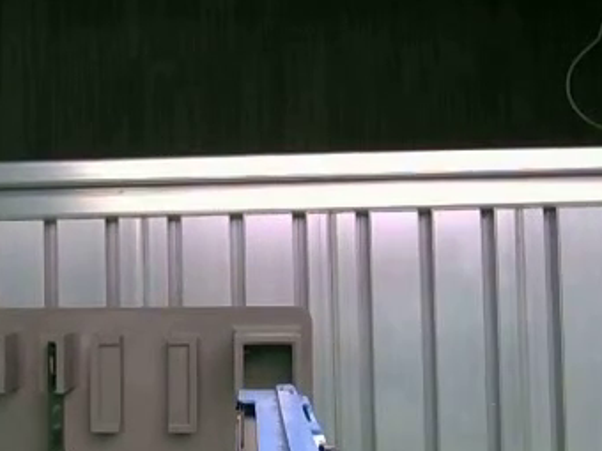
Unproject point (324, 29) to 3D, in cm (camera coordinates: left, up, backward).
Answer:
(-4.2, 36.0, -130.1)

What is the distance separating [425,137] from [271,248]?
0.909m

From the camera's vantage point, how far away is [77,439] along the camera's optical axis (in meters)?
0.419

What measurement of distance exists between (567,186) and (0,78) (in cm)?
110.4

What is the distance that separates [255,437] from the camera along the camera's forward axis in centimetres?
19.7

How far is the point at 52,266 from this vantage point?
0.434 m

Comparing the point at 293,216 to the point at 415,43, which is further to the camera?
the point at 415,43

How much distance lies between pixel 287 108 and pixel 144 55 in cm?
28.1

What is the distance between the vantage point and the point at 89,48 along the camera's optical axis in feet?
4.169

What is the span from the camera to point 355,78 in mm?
1300

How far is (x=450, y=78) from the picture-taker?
1.312 m

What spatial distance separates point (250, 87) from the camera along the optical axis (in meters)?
1.287

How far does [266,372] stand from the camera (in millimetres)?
429

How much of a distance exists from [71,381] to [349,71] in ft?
3.246

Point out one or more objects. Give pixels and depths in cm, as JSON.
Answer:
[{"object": "dark floor", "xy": [36, 23], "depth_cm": 126.6}, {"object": "grey fixture plate", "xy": [142, 430], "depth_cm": 42.1}, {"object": "slatted metal table", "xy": [565, 397], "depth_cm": 45.2}]

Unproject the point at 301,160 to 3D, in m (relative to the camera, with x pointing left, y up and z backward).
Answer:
(0.000, 0.041, -0.448)

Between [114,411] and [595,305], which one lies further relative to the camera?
[595,305]

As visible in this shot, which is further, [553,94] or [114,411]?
[553,94]
